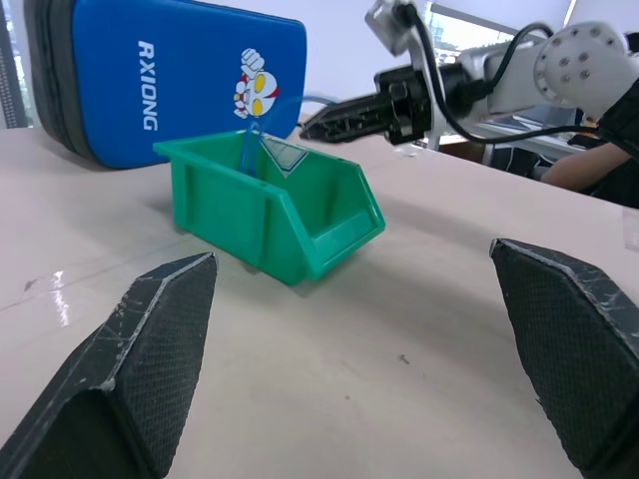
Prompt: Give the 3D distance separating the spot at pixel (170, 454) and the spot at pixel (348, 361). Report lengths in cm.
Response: 17.8

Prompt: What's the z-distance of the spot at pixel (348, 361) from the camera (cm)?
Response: 23.8

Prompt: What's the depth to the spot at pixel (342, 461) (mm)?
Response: 180

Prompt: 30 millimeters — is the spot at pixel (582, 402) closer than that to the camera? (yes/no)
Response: no

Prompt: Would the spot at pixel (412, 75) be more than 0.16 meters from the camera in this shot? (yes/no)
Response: yes

